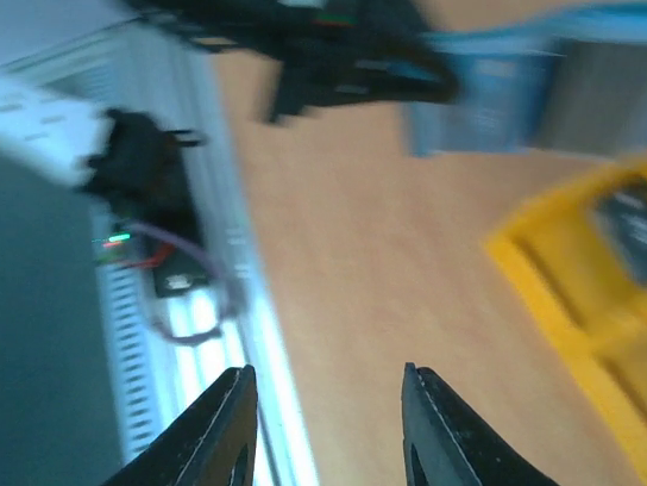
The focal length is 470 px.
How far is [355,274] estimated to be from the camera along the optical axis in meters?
0.477

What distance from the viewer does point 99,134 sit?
387 mm

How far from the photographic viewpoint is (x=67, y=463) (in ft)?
1.493

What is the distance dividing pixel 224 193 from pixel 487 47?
1.196ft

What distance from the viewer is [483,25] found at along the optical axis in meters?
0.556

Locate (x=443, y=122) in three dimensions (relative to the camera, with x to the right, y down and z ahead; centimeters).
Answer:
(7.2, -7.2, 27.7)

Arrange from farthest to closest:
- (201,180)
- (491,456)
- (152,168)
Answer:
(201,180) > (152,168) > (491,456)

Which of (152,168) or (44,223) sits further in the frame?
(44,223)

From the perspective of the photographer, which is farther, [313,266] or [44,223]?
[44,223]

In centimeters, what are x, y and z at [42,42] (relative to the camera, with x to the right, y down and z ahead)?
(-38.9, -27.7, 63.2)

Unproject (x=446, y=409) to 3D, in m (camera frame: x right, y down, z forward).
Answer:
(0.019, 0.025, 0.072)

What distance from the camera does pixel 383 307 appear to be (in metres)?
0.462

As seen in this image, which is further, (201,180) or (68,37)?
(68,37)

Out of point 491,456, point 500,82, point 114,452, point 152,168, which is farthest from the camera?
point 114,452

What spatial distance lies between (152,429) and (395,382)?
236mm

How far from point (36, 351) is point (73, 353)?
1.72 inches

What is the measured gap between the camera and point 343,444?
42.6cm

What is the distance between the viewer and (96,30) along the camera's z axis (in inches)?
25.43

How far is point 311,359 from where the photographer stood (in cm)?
45.6

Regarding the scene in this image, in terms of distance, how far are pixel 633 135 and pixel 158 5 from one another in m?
0.252

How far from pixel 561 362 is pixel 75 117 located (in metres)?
0.470

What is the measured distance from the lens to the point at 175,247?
1.646 ft

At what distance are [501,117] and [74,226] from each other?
1.594ft
